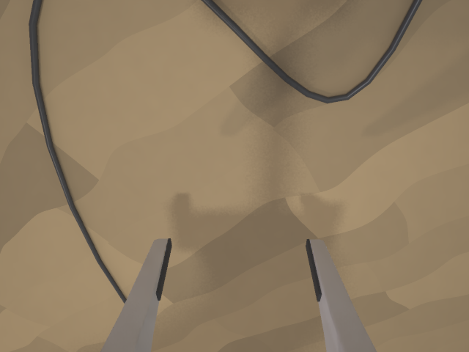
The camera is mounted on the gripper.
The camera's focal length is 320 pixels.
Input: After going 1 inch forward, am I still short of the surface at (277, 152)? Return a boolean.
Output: True
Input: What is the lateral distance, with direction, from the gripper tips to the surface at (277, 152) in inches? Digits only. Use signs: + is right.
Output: 0.8
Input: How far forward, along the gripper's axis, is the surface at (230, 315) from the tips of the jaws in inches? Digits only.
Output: 1.9
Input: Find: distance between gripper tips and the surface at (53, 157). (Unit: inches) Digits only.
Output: 4.5
